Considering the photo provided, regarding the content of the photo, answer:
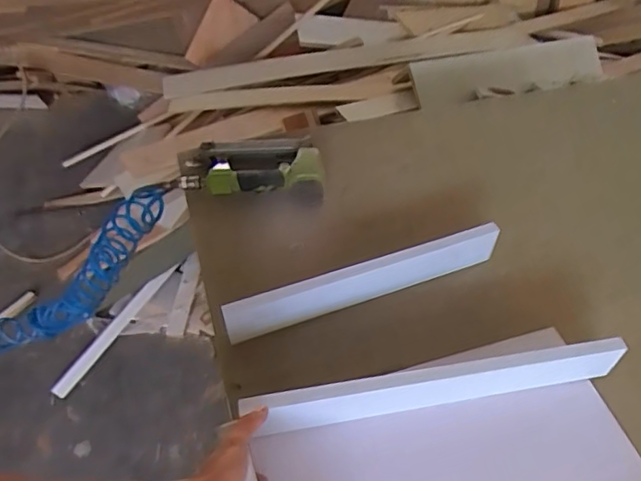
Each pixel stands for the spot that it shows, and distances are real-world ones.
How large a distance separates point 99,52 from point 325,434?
180.5 cm

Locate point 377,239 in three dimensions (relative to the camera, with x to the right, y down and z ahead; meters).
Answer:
(0.093, -0.001, 0.864)

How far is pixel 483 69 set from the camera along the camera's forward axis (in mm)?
1420

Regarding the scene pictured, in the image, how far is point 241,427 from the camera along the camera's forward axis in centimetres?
56.0

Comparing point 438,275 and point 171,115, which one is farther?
point 171,115

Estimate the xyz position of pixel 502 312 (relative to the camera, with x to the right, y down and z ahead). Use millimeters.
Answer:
(273, 109, 786)

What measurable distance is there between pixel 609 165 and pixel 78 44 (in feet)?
5.821

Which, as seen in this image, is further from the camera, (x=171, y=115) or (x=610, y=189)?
(x=171, y=115)

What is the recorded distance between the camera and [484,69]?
141.9 cm

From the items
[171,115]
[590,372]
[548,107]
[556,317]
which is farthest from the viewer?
[171,115]

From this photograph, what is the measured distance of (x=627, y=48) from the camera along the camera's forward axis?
207.2cm

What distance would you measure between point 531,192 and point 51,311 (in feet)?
3.546

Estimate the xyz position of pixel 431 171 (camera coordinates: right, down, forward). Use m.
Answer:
(0.200, -0.121, 0.966)

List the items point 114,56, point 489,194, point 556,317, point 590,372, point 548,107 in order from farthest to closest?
point 114,56 → point 548,107 → point 489,194 → point 556,317 → point 590,372

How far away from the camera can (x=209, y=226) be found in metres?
0.954

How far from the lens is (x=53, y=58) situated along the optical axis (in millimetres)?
2000

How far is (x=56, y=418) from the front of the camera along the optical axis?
147.0 cm

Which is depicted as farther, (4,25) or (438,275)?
(4,25)

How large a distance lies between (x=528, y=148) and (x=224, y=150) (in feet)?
1.830

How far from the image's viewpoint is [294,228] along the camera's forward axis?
0.901 m

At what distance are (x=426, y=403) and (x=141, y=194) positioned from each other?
639mm

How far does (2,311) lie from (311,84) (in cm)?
114.3

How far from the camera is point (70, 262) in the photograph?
178.8 cm
